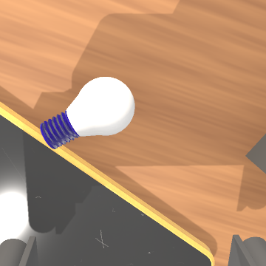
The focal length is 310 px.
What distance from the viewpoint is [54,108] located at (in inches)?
5.12

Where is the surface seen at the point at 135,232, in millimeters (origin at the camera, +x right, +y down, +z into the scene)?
(1, 45, 142)

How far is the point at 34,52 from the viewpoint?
0.123m

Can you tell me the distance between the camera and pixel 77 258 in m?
0.144

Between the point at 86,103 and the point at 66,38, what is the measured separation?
1.20 inches

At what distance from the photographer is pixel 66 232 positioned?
139mm

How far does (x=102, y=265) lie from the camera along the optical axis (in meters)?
0.146

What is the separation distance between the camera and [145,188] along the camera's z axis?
14.5cm

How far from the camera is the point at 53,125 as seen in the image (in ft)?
0.385

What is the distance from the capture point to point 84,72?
12.7 centimetres

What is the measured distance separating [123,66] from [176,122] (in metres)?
0.033

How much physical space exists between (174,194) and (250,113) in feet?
0.163

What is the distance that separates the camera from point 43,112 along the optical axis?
13.0 centimetres

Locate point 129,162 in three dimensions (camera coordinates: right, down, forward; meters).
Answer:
(-0.002, 0.013, 0.140)

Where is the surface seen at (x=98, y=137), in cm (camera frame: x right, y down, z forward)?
(-1.5, 0.2, 13.5)
